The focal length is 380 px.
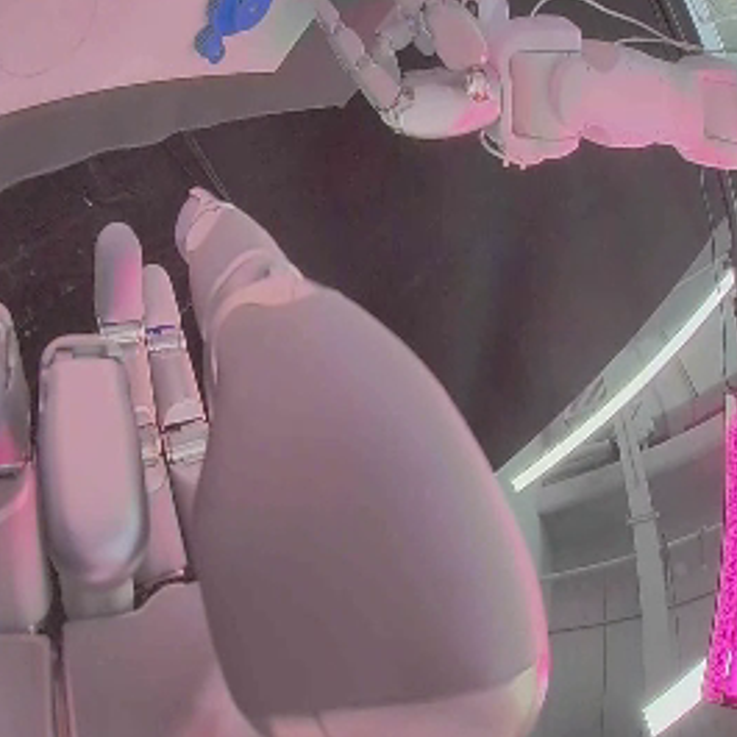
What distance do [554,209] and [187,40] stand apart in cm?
90.5

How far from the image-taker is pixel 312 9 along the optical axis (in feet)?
1.053

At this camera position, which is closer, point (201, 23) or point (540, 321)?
point (201, 23)

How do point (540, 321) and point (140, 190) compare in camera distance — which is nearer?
point (140, 190)

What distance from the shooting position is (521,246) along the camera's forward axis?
89.8cm

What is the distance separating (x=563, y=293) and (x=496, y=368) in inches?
9.27

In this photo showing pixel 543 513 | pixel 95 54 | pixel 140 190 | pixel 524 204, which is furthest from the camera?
pixel 543 513

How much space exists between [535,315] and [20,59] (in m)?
1.038

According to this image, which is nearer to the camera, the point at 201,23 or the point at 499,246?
the point at 201,23

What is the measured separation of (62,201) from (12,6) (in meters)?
0.717

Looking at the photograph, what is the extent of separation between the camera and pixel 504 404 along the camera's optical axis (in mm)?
1040

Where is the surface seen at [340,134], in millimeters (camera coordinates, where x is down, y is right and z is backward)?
(-434, -47, -813)

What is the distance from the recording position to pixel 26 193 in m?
0.524

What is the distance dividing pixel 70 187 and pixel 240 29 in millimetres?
676

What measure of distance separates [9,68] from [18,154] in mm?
76

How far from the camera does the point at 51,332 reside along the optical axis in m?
0.523

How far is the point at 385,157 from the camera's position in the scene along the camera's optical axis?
83.1cm

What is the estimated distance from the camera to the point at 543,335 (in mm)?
969

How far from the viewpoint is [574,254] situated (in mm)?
912

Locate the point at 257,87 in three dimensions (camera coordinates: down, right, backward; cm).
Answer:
(-27.7, -12.1, -39.4)

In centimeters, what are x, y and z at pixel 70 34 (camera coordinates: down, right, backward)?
(-15.4, -15.4, -12.9)

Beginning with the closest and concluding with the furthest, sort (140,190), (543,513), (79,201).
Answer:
(79,201) → (140,190) → (543,513)

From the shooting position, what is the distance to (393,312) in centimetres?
94.9
